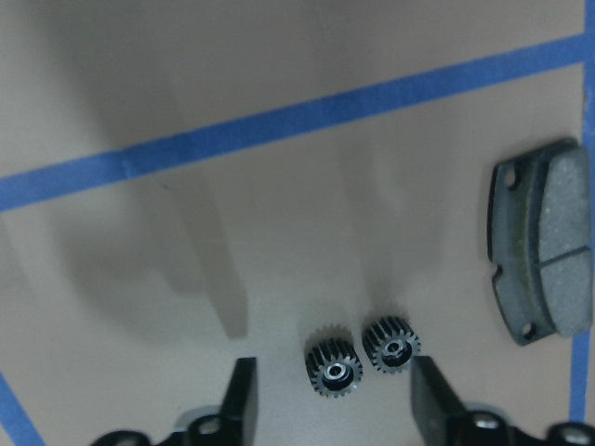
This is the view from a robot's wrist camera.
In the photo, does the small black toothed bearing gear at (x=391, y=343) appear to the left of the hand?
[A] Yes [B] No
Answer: [B] No
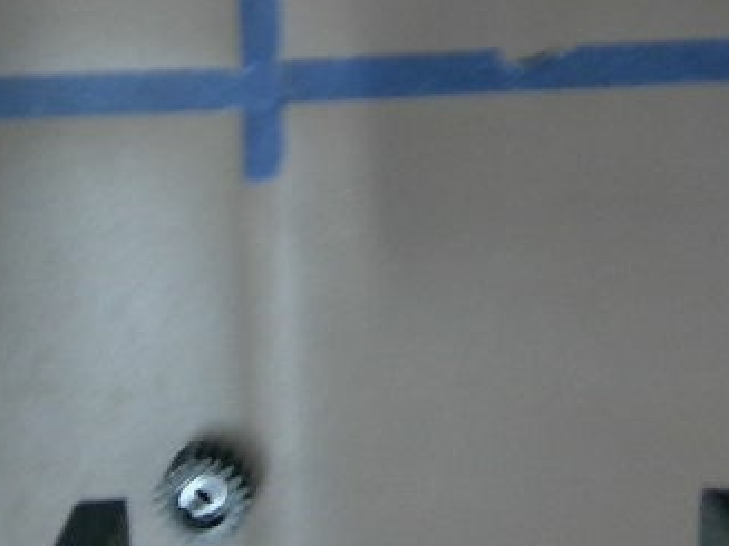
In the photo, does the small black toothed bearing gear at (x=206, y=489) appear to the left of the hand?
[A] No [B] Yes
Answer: [B] Yes
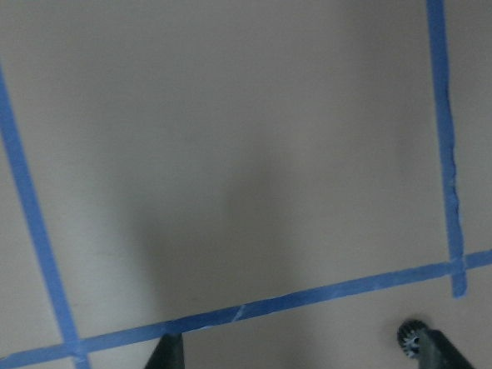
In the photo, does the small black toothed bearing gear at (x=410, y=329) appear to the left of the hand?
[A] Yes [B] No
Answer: [B] No
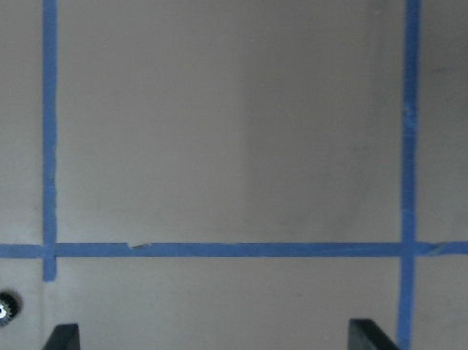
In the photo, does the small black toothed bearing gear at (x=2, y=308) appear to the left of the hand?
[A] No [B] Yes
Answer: [B] Yes
